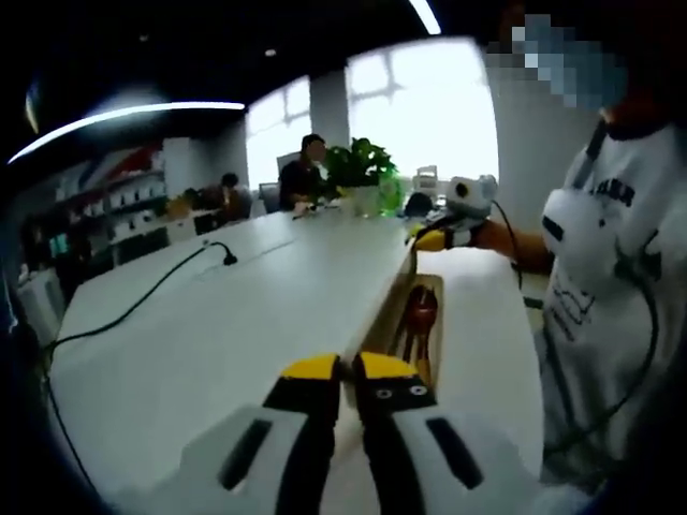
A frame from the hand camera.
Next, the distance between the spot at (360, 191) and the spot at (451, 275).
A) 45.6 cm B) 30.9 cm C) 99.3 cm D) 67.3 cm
D)
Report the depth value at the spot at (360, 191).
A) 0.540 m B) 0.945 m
B)
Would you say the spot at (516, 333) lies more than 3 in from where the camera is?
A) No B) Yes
B)
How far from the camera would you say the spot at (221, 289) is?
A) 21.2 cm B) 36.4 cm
B)
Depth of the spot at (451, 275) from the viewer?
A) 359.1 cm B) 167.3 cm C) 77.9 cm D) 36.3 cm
D)
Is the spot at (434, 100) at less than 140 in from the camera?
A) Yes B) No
A)
